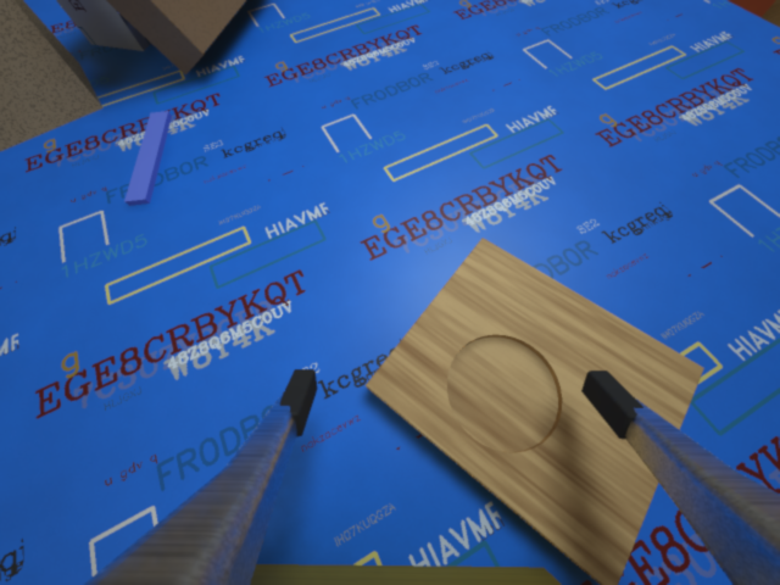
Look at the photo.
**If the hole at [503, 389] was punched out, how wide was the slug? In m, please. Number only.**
0.05

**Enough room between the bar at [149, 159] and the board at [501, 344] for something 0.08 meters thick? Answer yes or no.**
yes

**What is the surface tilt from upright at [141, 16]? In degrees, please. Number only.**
0

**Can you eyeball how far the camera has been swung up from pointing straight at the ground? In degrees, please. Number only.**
24

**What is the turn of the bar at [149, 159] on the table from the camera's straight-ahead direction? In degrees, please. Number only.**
2

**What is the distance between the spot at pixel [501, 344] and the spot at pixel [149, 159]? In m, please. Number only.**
0.23

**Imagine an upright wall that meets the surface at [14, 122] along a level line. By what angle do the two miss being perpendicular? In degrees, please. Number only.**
57

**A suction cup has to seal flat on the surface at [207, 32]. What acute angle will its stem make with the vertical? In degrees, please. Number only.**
58

